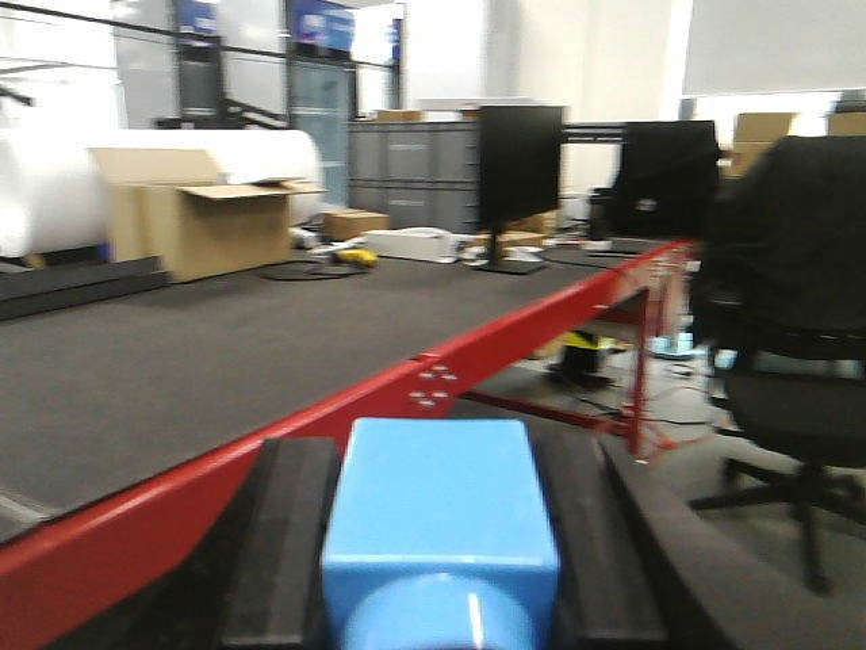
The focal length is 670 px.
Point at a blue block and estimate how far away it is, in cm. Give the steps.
Position in the image: (441, 494)
Edges: (326, 534), (551, 534)
Apparent span = 551 - 326 = 225 px
Physical span ≈ 2.9 cm
Depth = focal length × physical span / apparent span = 670 × 2.9 / 225 = 8.6 cm
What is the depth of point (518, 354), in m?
1.400
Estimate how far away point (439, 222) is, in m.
2.378
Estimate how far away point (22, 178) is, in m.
1.675
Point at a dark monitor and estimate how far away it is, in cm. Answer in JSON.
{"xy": [520, 169], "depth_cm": 176.2}
